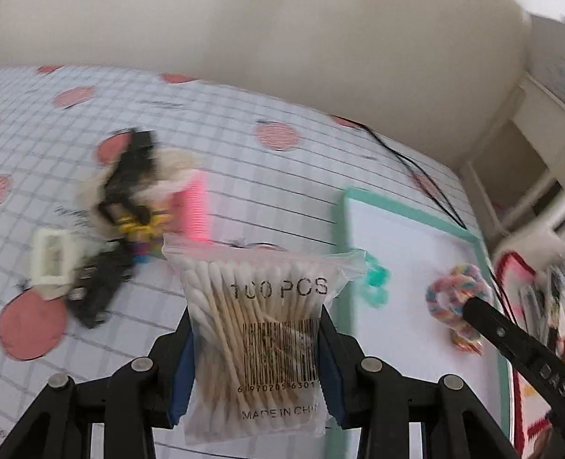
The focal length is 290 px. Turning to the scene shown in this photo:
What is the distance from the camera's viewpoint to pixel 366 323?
23.9cm

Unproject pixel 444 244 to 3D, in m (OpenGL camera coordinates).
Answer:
(0.220, -0.018, -0.343)

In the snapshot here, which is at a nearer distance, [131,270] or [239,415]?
[239,415]

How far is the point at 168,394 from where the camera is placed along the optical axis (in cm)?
6.6

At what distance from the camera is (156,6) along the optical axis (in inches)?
14.12

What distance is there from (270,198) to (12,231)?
0.877ft

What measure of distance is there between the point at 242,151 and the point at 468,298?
0.28 m

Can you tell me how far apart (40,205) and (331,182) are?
32.6 centimetres

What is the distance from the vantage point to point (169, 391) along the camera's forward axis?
0.223ft

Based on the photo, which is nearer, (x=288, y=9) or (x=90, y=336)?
(x=90, y=336)

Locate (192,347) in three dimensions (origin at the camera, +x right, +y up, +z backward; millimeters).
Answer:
(-32, -43, -94)

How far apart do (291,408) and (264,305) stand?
41 mm

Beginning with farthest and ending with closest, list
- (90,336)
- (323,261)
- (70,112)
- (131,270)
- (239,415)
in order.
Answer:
(70,112), (131,270), (90,336), (323,261), (239,415)

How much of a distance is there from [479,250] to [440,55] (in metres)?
0.36

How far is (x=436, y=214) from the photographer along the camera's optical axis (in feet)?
1.27

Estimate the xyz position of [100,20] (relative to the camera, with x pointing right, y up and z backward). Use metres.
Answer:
(-0.336, 0.414, -0.358)

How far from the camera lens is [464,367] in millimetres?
241

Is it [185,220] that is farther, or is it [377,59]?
[377,59]

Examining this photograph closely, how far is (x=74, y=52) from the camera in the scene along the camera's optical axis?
39.8 cm

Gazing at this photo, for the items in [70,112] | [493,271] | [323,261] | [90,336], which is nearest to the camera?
[323,261]

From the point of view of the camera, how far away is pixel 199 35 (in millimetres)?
413

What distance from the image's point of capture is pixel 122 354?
165mm

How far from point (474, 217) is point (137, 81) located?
2.003ft
